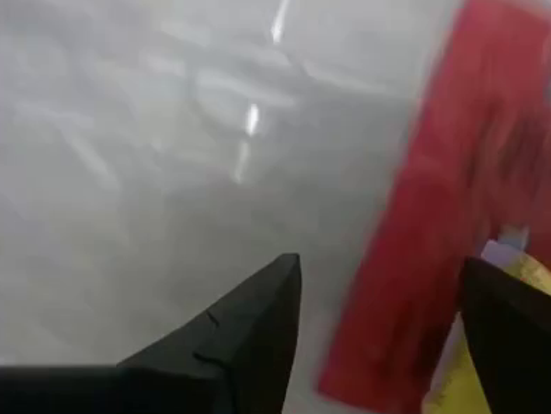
What depth does the camera see the flat red packet at <508, 208> at?
A: 0.108 metres B: 0.074 metres
Answer: A
Work out which of the yellow packet at <459, 407> and the point at <65, 296> is closer to the camera.
A: the point at <65, 296> B: the yellow packet at <459, 407>
Answer: B
What's nearer the camera in this picture, the point at <488, 272> or the point at <373, 309>?
A: the point at <373, 309> B: the point at <488, 272>
Answer: B
